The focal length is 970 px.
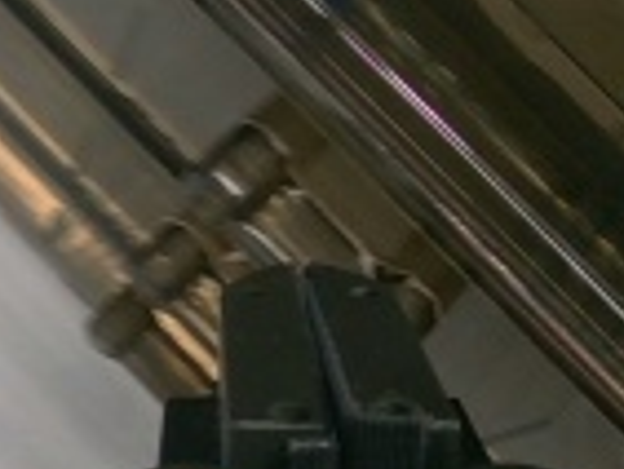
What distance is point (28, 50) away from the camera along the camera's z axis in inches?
5.42

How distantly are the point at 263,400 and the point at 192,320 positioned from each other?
8.5 centimetres

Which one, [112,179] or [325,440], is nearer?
[325,440]

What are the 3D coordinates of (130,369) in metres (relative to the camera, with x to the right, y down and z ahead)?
(-0.036, 0.027, 0.186)

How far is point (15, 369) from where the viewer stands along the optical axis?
18.4cm

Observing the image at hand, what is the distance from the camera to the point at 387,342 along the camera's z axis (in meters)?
0.09

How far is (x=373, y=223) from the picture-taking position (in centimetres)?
9.9

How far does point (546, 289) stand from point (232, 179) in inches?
1.59

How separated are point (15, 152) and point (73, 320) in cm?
3.8

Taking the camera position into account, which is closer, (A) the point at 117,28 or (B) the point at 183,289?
(A) the point at 117,28

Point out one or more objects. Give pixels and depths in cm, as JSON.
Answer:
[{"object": "small metal knob", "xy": [179, 267], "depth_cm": 14.4}]

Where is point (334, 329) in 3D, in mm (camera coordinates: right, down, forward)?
(2, 9, 90)

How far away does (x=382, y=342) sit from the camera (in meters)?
0.09

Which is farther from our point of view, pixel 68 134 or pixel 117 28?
pixel 68 134

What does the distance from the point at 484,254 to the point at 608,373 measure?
1.6cm

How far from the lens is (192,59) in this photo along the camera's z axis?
0.10 meters

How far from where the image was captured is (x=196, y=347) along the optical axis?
0.17 meters

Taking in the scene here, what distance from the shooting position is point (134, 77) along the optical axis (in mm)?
117
